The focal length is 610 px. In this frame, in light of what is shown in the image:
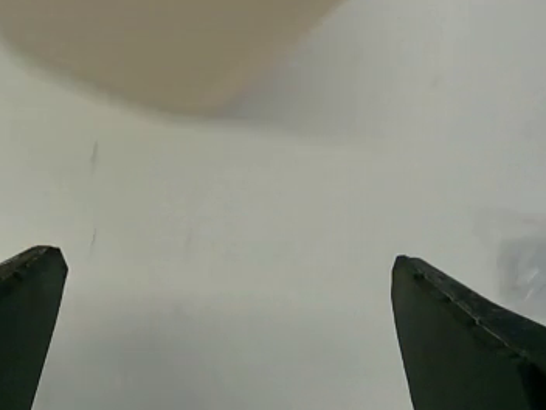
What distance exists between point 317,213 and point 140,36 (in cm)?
18.6

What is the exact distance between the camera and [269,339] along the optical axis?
419mm

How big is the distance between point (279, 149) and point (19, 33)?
0.192 m

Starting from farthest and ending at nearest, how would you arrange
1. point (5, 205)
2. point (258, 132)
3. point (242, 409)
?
point (258, 132)
point (242, 409)
point (5, 205)

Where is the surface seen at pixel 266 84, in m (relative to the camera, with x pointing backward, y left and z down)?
(-0.450, 0.005, -0.089)

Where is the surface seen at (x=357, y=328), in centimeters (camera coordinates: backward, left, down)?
(-44.7, -6.1, 9.0)

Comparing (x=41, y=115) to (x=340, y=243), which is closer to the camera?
(x=41, y=115)

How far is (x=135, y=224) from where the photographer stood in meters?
0.395

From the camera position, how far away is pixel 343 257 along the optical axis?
452mm

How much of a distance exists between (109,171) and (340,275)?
7.11 inches

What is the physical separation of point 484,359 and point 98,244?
1.069 feet

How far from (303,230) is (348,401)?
0.124 meters

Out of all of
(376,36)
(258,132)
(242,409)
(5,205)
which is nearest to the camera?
(5,205)

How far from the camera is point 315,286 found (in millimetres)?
439

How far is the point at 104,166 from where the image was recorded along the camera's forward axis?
0.393m

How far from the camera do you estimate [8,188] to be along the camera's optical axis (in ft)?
1.205

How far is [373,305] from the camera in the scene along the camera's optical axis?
17.92 inches

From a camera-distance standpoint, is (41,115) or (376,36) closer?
(41,115)

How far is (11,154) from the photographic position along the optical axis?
1.218ft

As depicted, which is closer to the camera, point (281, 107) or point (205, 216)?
point (205, 216)

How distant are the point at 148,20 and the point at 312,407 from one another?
10.84 inches

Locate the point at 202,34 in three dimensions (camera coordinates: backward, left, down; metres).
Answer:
(-0.317, 0.037, -0.089)

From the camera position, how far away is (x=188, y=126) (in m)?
0.421
